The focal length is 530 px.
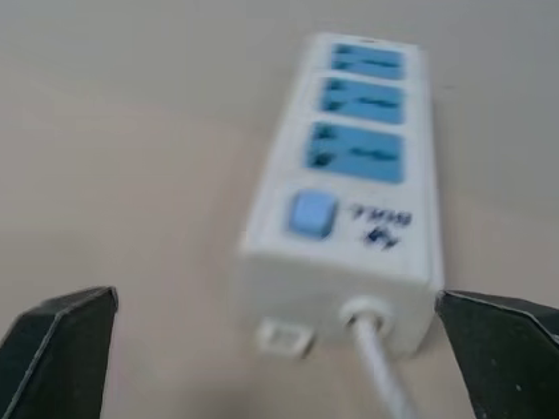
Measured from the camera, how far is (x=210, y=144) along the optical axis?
24.0 cm

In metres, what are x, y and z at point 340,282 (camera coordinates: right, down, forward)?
(0.017, 0.021, 0.150)

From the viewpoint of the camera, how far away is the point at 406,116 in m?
0.213

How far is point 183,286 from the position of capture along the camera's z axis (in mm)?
171

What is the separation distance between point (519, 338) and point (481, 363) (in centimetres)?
1.3

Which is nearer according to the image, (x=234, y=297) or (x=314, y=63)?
(x=234, y=297)

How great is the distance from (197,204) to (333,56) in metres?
0.096

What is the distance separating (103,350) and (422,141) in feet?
0.492

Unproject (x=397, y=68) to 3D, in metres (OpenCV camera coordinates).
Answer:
(0.052, -0.063, 0.245)

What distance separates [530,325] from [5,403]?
0.233ft

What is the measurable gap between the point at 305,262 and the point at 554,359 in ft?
0.269

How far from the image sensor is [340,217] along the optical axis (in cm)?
16.1

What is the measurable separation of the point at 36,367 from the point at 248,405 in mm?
88

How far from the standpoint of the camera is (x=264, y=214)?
15.9 cm

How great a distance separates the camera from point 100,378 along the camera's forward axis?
0.278ft

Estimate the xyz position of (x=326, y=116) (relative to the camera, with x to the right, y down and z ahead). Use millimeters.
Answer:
(18, -35, 206)

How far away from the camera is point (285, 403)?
0.143 m

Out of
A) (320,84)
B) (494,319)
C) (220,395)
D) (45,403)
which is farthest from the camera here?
(320,84)

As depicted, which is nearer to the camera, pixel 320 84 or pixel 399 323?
pixel 399 323

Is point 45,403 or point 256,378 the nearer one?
point 45,403

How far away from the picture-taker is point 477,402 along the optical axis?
0.091 meters

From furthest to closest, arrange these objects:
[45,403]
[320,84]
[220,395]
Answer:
[320,84]
[220,395]
[45,403]

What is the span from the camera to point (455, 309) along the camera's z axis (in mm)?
99
